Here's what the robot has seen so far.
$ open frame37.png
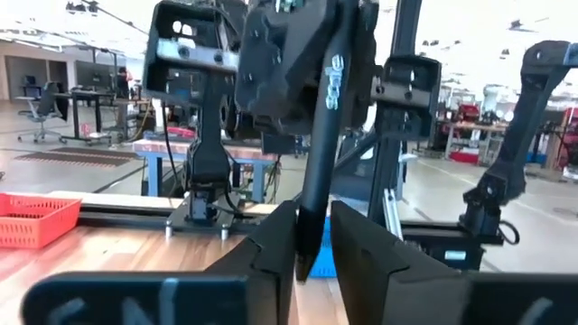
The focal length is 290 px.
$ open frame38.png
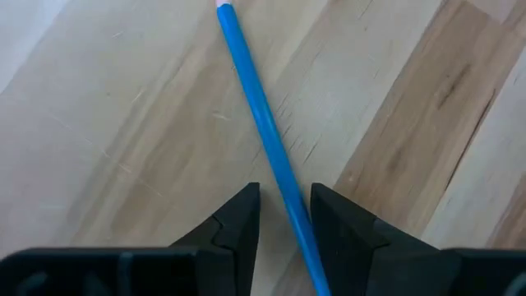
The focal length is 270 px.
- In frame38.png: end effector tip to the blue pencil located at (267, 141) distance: 0.025m.
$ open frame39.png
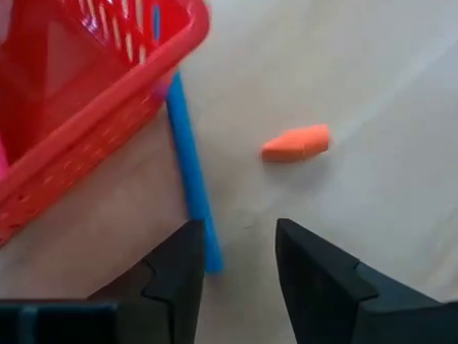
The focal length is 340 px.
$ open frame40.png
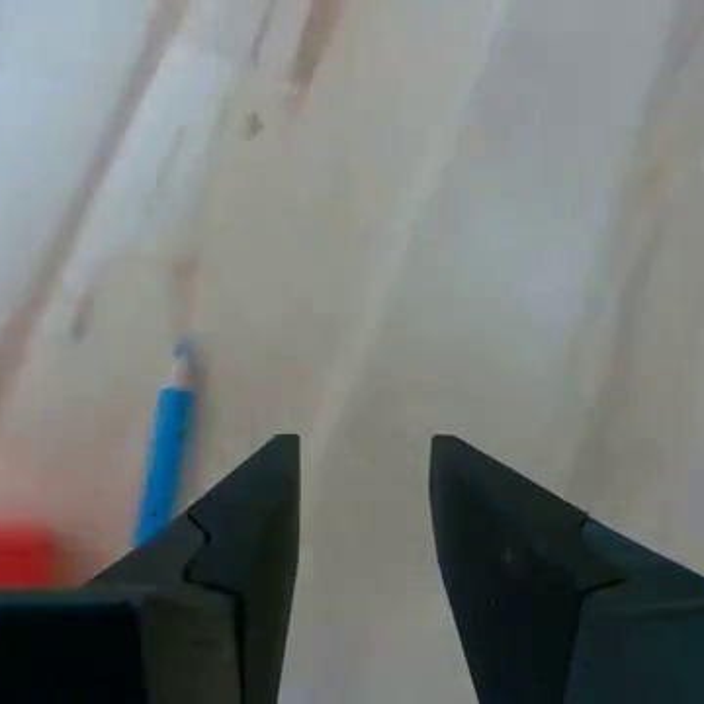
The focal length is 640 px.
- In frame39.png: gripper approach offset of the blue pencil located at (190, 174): 0.021m.
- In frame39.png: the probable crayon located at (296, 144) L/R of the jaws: Right.
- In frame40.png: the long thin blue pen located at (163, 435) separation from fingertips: 0.081m.
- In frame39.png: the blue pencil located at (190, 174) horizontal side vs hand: Left.
